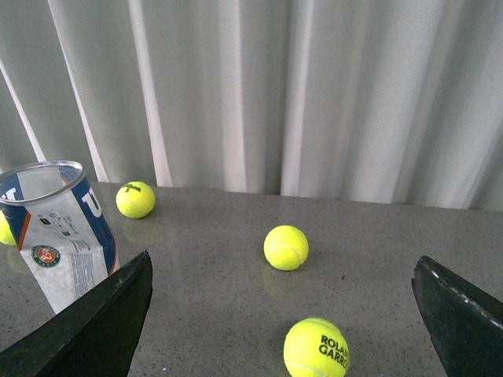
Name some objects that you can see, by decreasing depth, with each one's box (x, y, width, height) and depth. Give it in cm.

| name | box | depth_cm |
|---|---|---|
| yellow tennis ball | [116, 181, 40, 37] | 56.4 |
| yellow tennis ball | [264, 225, 45, 46] | 44.6 |
| yellow tennis ball | [284, 318, 66, 59] | 30.3 |

